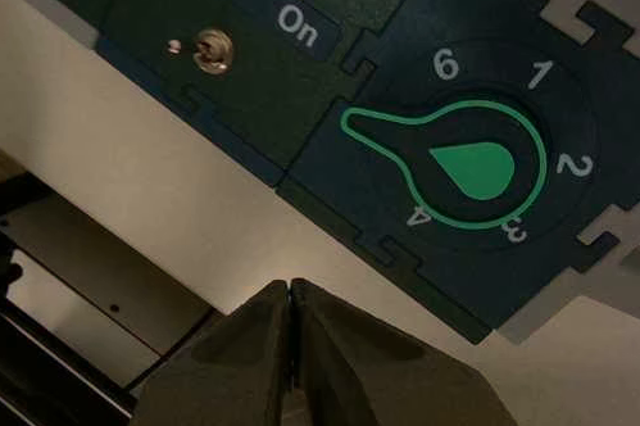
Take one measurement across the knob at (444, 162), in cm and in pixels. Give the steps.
Actual size: about 3.7 cm
Endpoints: (444, 107), (444, 222)
Apparent size = 222 - 107 = 115 px
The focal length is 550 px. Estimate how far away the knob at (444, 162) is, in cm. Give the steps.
Depth = focal length * actual size / apparent size = 550 * 3.7 / 115 = 17.7 cm
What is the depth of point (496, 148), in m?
0.16
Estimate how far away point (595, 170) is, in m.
0.17
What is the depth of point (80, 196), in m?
0.38
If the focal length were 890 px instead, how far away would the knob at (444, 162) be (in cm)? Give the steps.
Depth = focal length * actual size / apparent size = 890 * 3.7 / 115 = 28.6 cm
